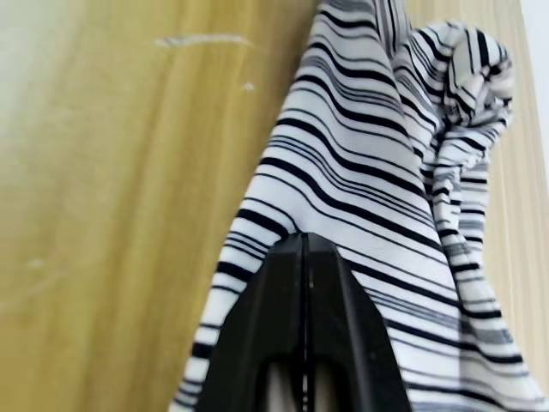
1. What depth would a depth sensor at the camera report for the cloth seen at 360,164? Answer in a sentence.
It's about 11.4 centimeters away.
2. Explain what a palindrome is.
A palindrome is a word or phrase that reads the same backwards as forwards, such as "level".
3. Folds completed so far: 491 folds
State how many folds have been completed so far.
491 folds
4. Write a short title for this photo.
Striped fabric on a wooden surface
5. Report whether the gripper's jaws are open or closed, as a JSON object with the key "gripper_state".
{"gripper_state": "closed"}
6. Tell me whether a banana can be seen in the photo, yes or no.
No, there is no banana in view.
